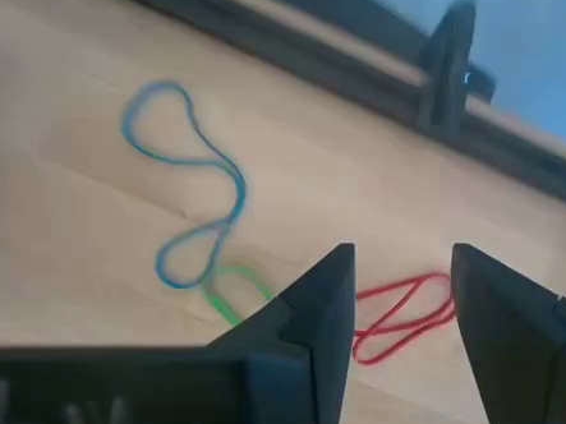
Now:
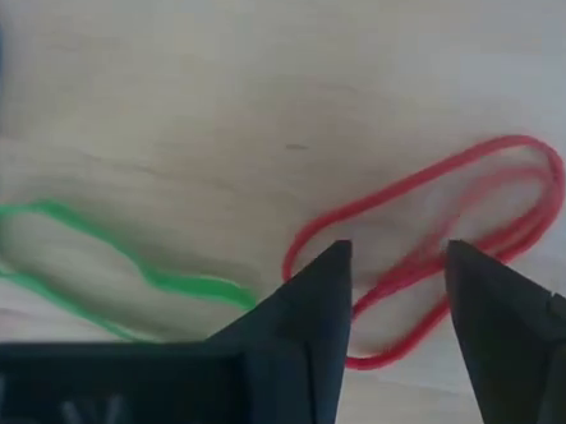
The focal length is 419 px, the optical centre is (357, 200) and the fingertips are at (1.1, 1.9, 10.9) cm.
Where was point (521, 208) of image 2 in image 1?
[437, 304]
